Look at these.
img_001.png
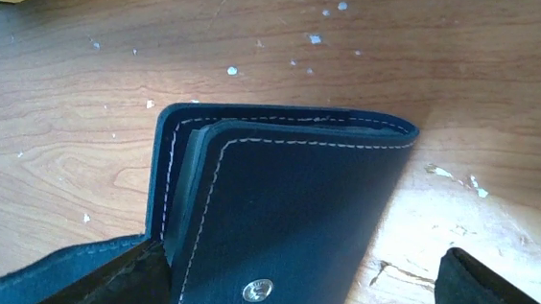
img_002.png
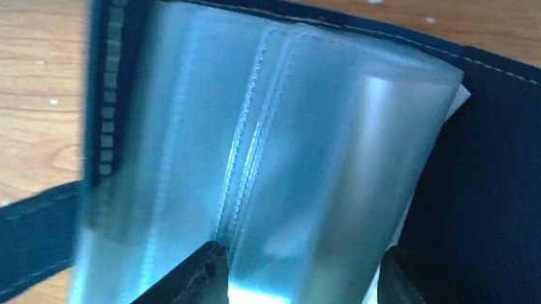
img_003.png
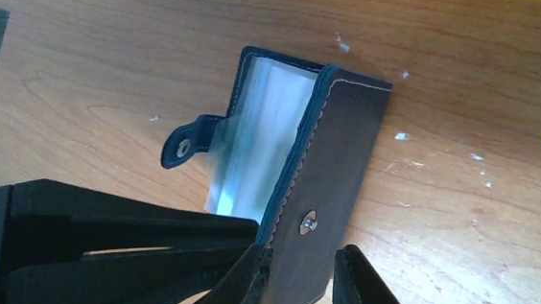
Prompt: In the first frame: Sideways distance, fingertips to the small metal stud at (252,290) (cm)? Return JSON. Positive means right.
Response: {"right_cm": -1.5}

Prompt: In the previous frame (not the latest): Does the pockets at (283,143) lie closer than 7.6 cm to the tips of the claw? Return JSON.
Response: {"result": true}

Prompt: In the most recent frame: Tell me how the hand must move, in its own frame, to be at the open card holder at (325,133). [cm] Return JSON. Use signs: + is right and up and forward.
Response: {"right_cm": 0.6, "up_cm": 1.3, "forward_cm": 4.4}

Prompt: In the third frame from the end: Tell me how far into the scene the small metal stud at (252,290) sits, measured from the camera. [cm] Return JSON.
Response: {"result_cm": 10.3}

